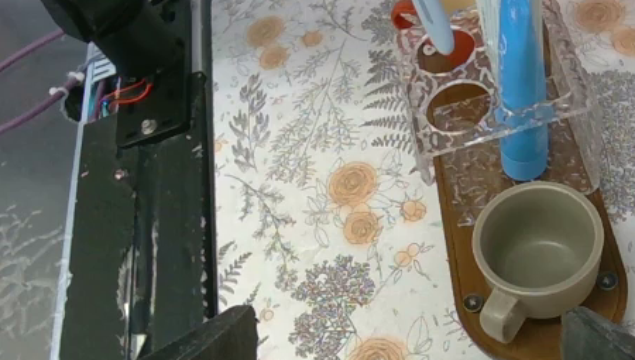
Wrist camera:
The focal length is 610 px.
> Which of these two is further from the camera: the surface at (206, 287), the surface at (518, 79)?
The surface at (206, 287)
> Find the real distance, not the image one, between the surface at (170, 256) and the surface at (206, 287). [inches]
1.8 inches
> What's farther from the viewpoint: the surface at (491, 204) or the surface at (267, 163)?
The surface at (267, 163)
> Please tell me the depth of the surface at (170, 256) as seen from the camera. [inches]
19.3 inches
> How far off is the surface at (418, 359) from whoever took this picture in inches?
14.5 inches
